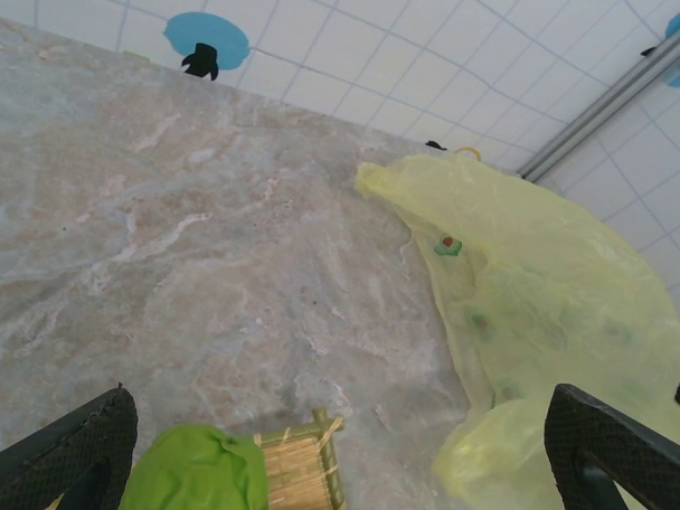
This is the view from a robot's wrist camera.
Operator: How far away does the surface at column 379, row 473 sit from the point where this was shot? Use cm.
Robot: 31.1cm
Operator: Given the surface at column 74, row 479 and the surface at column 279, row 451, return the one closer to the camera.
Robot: The surface at column 74, row 479
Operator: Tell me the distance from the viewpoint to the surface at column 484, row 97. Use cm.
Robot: 66.4cm
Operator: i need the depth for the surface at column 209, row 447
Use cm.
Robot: 19.1cm
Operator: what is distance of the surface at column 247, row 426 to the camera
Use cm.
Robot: 28.1cm
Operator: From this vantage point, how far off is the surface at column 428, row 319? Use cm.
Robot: 43.7cm
